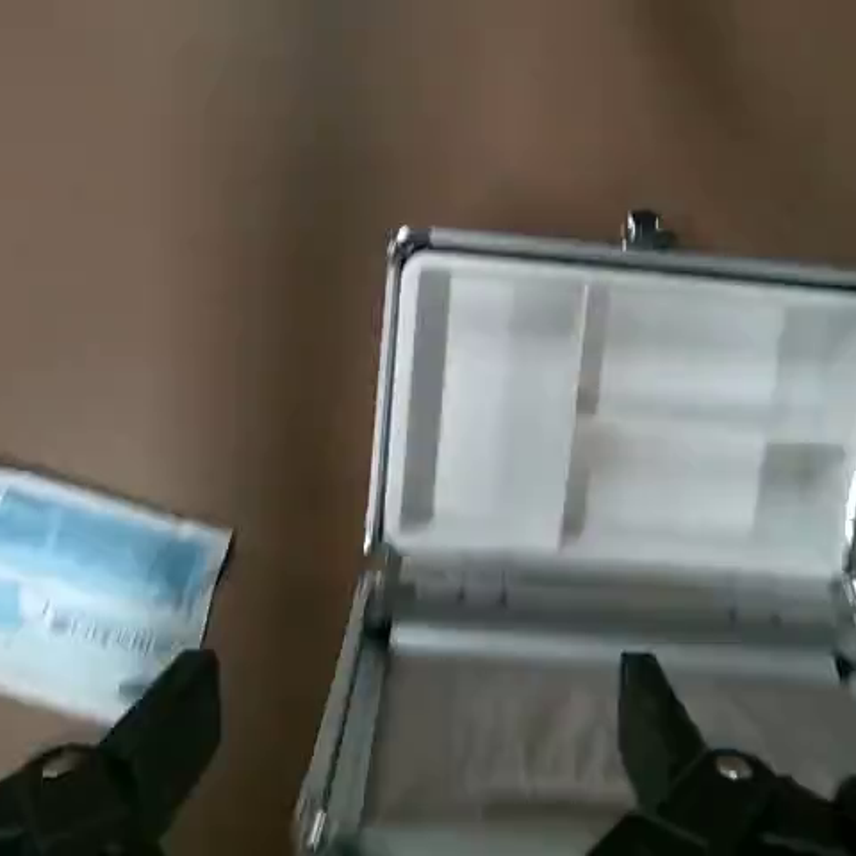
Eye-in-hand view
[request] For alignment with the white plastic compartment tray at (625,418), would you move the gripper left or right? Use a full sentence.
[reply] Compared with the jaws, the white plastic compartment tray at (625,418) is off to the right.
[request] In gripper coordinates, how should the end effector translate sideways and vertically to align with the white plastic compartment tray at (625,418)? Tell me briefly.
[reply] Move 3.5 inches to the right and 1.4 inches up.
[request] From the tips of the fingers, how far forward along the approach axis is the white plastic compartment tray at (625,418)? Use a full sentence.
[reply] Depth-wise, along the approach, the white plastic compartment tray at (625,418) lies in front of the fingers by 7.9 inches.
